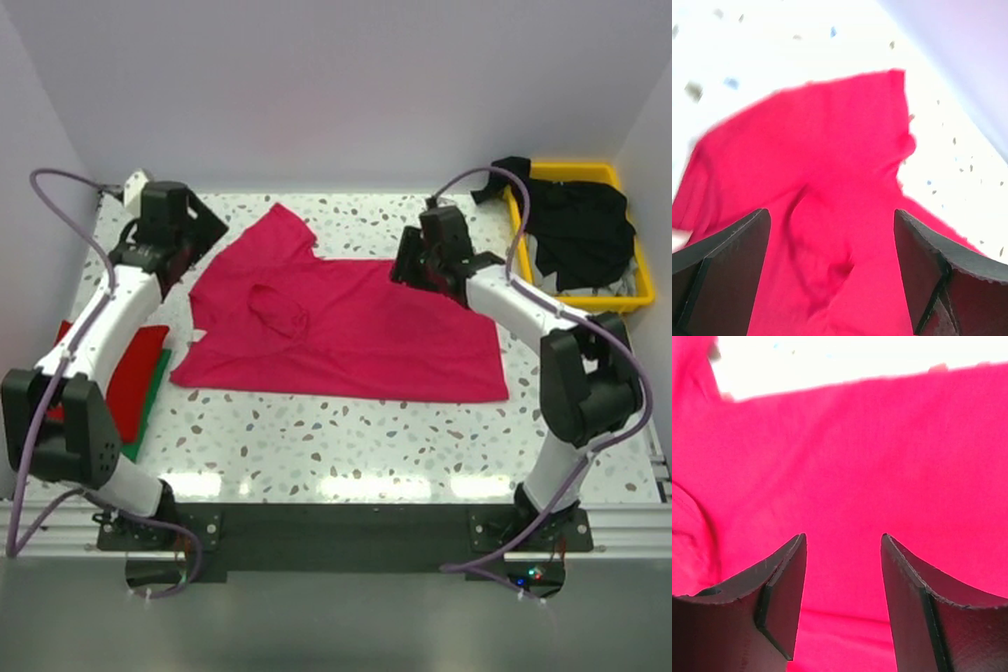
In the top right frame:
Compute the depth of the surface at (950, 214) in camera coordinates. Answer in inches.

19.1 in

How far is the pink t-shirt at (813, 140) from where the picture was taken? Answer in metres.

0.347 m

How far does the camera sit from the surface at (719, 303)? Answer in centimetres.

8.9 cm

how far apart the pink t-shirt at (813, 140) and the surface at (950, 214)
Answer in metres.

0.294 m

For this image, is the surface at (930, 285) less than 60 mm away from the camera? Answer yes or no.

no

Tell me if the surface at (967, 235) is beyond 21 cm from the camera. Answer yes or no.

yes

